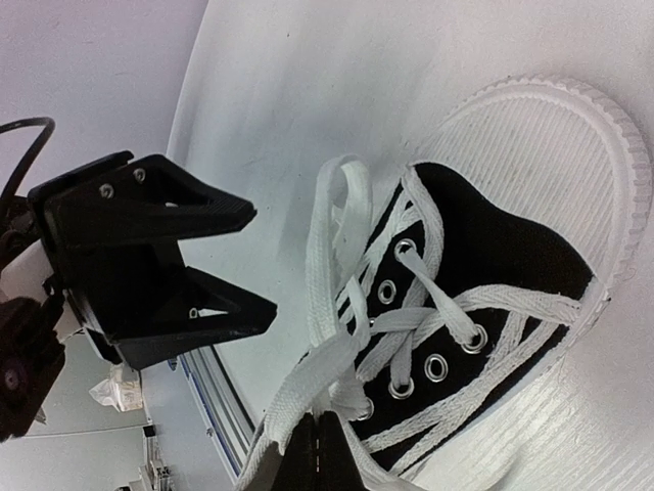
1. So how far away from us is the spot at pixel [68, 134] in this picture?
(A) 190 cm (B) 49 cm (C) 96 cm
(B)
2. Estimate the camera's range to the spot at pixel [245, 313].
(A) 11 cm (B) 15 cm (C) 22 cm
(B)
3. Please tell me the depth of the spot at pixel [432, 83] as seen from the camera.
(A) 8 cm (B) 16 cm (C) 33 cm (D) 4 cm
(B)
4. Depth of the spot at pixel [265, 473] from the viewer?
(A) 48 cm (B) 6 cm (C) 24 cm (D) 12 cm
(B)
